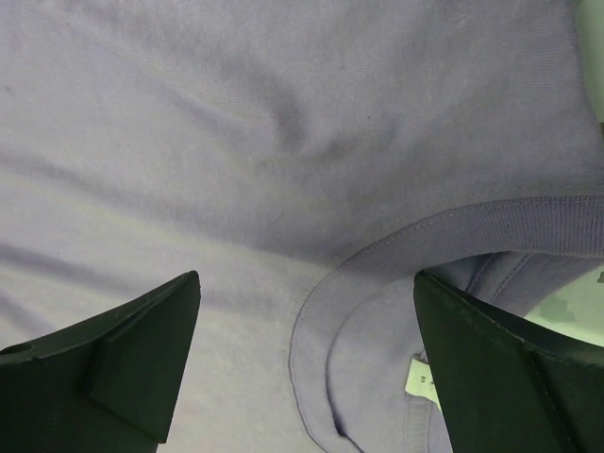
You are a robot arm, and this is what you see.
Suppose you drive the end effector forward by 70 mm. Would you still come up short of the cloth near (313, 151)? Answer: nope
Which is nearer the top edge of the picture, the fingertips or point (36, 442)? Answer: The fingertips are closer to the top edge than point (36, 442).
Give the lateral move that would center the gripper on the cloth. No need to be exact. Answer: It comes to 3 mm right.
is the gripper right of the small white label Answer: nope
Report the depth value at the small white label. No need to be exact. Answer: 176 mm from the camera.
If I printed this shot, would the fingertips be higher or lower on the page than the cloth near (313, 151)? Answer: The fingertips are lower in the shot.
